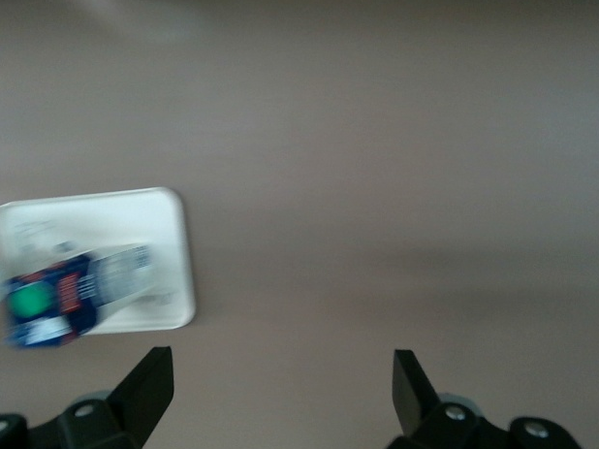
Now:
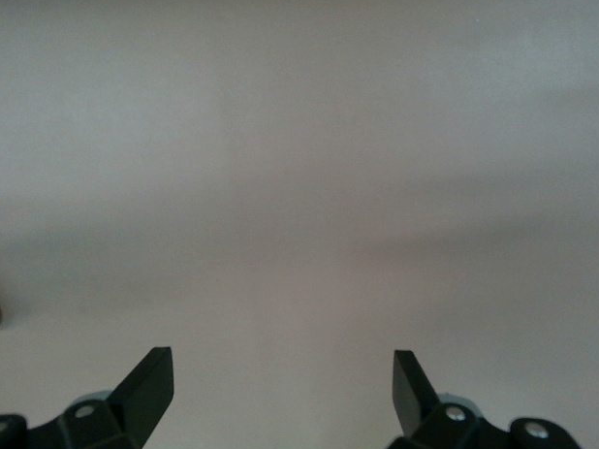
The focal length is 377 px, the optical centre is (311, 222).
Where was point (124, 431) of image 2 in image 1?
on the gripper
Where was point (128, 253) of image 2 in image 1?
[334, 260]
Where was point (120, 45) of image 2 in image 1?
[370, 59]
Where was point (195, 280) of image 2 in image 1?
[396, 296]
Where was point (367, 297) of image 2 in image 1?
[577, 336]
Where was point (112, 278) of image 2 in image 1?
[312, 284]
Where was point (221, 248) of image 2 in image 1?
[430, 266]
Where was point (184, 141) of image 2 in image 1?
[414, 154]
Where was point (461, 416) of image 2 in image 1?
on the gripper
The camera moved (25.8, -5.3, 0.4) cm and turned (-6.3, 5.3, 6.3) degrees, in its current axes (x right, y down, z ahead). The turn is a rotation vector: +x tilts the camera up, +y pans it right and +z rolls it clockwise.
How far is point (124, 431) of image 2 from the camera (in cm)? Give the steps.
Same point in image 1: it moves with the camera, so can't triangulate
Depth by eye ≈ 11.5 cm
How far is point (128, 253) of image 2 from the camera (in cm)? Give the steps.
Same point in image 1: (334, 260)
Lens distortion: small
Corrected for the turn = (334, 260) rotated by (6.3, -5.3, -6.3) degrees = (301, 218)
Disparity in x = 301 - 128 = 173 px
Pixels from centre = 301 - 311 = -10 px
Depth = (focal length × move right - pixels from centre × move ahead) / disparity = (377 × 25.8 - (-10) × 0.4) / 173 = (9726.6 - (-4)) / 173 = 9730.6 / 173 = 56.2 cm
